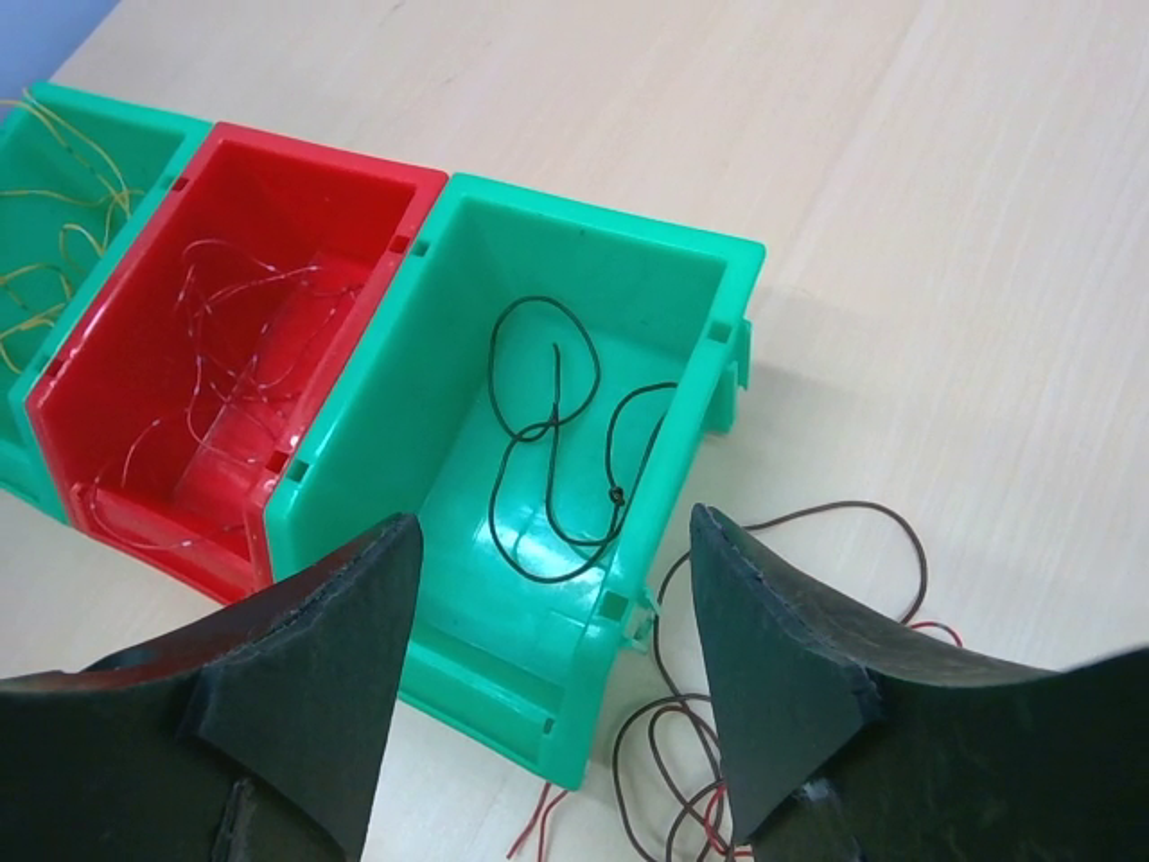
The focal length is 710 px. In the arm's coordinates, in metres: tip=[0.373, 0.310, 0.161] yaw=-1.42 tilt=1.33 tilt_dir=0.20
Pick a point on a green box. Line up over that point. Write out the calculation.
Green box: at (512, 654)
Where the gripper would land: (598, 589)
Offset right in the picture ≈ -0.047 m
Offset up in the picture ≈ -0.004 m
Picture right, in the arm's axes = (cos(yaw), sin(yaw)) = (cos(-1.42), sin(-1.42)) = (0.150, -0.989)
Picture up, in the arm's axes = (-sin(yaw), cos(yaw)) = (0.989, 0.150)
Move = offset right × picture right + offset up × picture up = -0.047 × (0.150, -0.989) + (-0.004) × (0.989, 0.150) = (-0.011, 0.046) m
New position = tip + move = (0.373, 0.310) + (-0.011, 0.046) = (0.362, 0.356) m
Length of the move = √((-0.011)² + 0.046²) = 0.047 m
Lined up already (within 0.02 m)? 0.047 ≥ 0.02, so no
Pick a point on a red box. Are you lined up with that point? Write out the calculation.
Red box: at (173, 408)
Where the gripper would land: (598, 589)
Offset right in the picture ≈ -0.195 m
Offset up in the picture ≈ 0.101 m
Picture right, in the arm's axes = (cos(yaw), sin(yaw)) = (cos(-1.42), sin(-1.42)) = (0.150, -0.989)
Picture up, in the arm's axes = (-sin(yaw), cos(yaw)) = (0.989, 0.150)
Move = offset right × picture right + offset up × picture up = -0.195 × (0.150, -0.989) + 0.101 × (0.989, 0.150) = (0.071, 0.208) m
New position = tip + move = (0.373, 0.310) + (0.071, 0.208) = (0.444, 0.518) m
Length of the move = √(0.071² + 0.208²) = 0.220 m
Lined up (within 0.02 m)? 0.220 ≥ 0.02, so no
